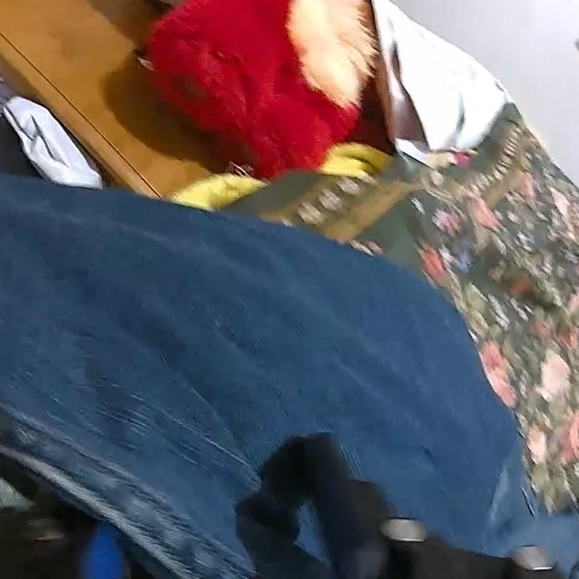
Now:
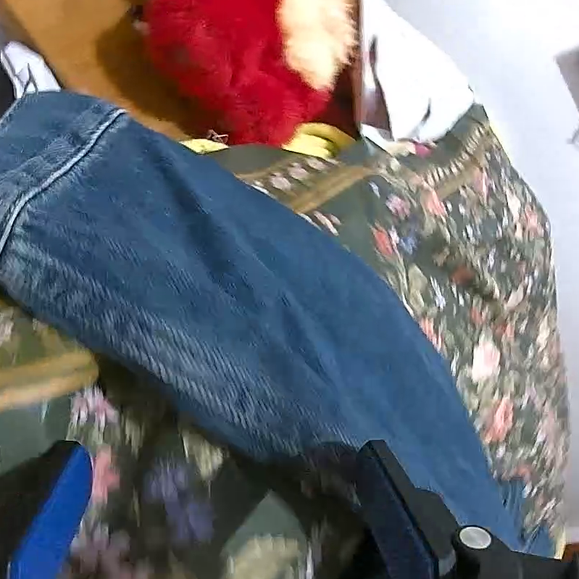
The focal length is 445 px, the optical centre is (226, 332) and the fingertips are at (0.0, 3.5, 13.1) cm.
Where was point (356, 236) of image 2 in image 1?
[402, 261]
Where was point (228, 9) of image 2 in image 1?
[233, 32]
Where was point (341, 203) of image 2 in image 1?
[382, 227]
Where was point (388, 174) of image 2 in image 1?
[431, 188]
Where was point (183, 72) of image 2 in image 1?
[197, 105]
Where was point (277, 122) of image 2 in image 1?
[305, 147]
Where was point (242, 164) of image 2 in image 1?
[269, 197]
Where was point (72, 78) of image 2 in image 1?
[82, 126]
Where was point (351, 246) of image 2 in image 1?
[397, 272]
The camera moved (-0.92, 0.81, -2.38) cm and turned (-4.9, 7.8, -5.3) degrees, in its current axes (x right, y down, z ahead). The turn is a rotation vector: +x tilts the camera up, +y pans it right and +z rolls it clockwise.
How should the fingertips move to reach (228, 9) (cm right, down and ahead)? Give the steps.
Same point in image 1: (233, 32)
Lens distortion: too large to triangulate
Depth by eye ~ 23.0 cm
Right of the camera ~ 0.1 cm
Down from the camera ~ -20.8 cm
From the fingertips = (right, down, depth) - fingertips = (0.1, -20.8, 23.0) - (0.0, 3.5, 13.1) = (0.1, -24.3, 9.9) cm
Is that point where the fingertips would close? no
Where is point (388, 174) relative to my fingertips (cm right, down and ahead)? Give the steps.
Same point in image 1: (431, 188)
Lens distortion: too large to triangulate
Depth by eye ~ 28.5 cm
Right of the camera ~ 11.4 cm
Down from the camera ~ -11.2 cm
From the fingertips = (right, down, depth) - fingertips = (11.4, -11.2, 28.5) - (0.0, 3.5, 13.1) = (11.4, -14.7, 15.4) cm
Is that point where the fingertips would close? no
